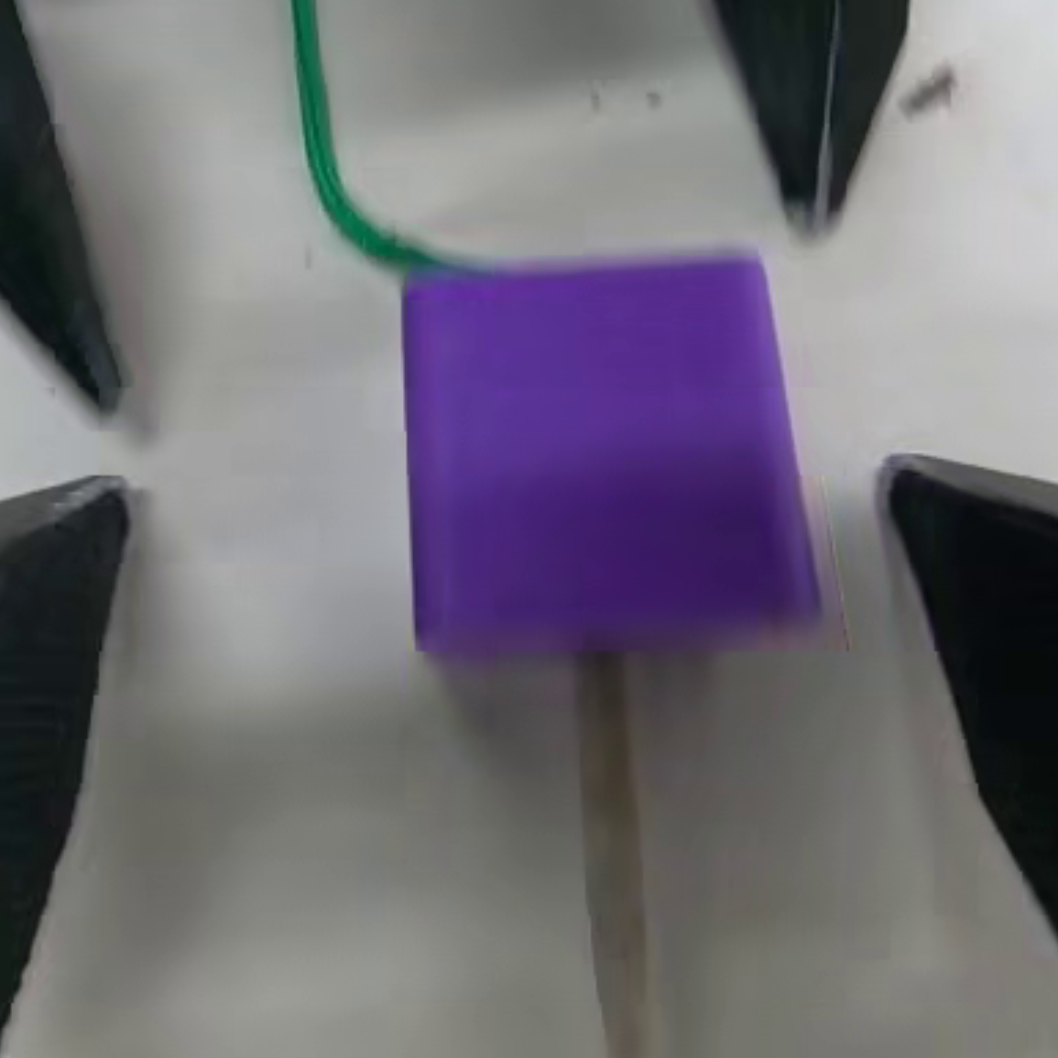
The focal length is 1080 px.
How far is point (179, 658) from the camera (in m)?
0.101
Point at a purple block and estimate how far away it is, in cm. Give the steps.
Position in the image: (600, 419)
Edge pixels: (412, 470), (793, 445)
Size in pixels = sqrt((793 - 412)^2 + (470 - 445)^2) = 382 px
Real size ≈ 3.0 cm
Depth = focal length * real size / size in pixels = 1080 * 3.0 / 382 = 8.5 cm
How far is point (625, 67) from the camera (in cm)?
11.9
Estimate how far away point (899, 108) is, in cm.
11.5
